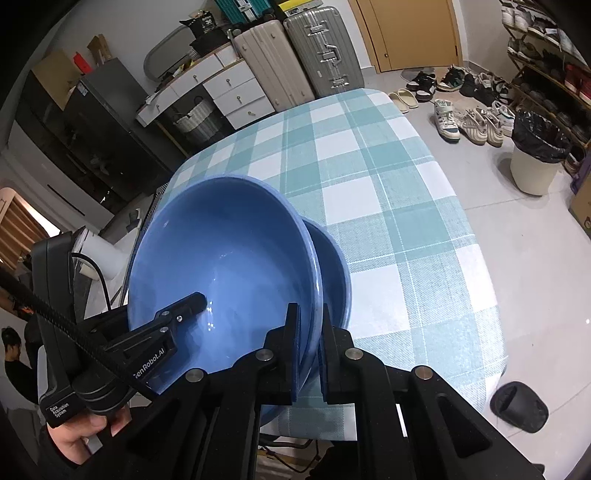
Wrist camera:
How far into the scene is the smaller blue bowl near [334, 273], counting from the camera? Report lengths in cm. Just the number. 17.2
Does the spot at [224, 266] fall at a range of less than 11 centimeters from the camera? no
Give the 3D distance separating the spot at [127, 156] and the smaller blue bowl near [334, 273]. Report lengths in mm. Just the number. 2219
